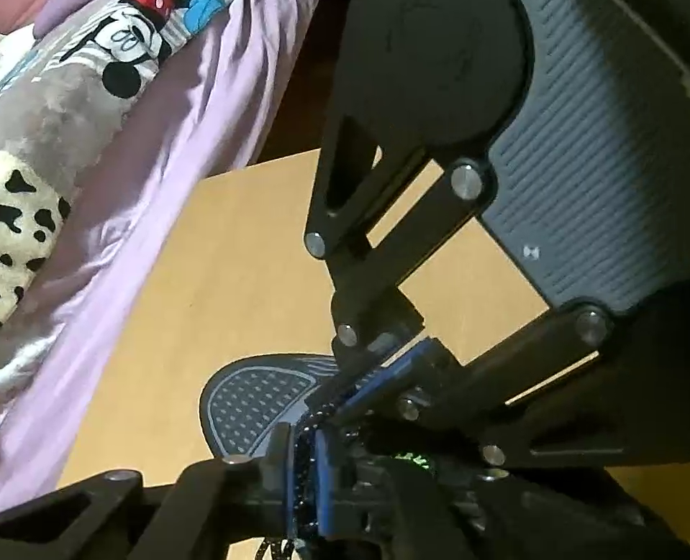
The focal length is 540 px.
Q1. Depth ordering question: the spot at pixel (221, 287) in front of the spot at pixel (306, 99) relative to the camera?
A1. Yes.

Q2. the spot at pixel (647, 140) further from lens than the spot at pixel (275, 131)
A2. No.

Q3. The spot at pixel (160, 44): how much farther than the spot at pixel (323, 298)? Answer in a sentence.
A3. In this image, the spot at pixel (160, 44) is behind the spot at pixel (323, 298) by roughly 314 mm.

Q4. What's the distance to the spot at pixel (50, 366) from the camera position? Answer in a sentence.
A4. Measured from the camera, the spot at pixel (50, 366) is 485 mm away.

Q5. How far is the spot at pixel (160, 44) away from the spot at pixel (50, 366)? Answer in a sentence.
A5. distance from the spot at pixel (160, 44) to the spot at pixel (50, 366) is roughly 488 mm

